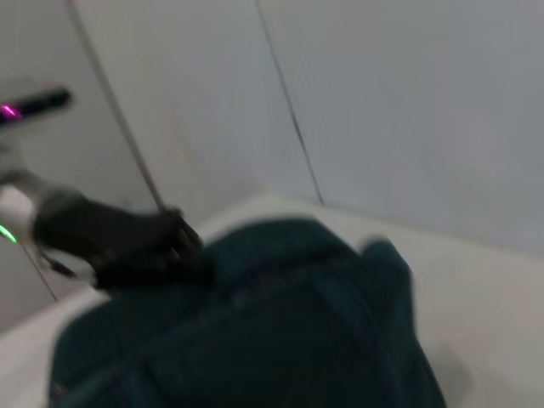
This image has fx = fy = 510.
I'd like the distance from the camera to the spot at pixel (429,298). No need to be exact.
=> 0.47 m.
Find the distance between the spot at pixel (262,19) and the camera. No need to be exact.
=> 0.65 m.
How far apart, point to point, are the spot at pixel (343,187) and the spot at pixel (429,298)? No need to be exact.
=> 0.24 m.
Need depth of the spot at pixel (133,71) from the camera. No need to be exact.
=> 1.13 m.
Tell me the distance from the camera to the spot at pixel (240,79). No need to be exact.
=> 0.76 m.
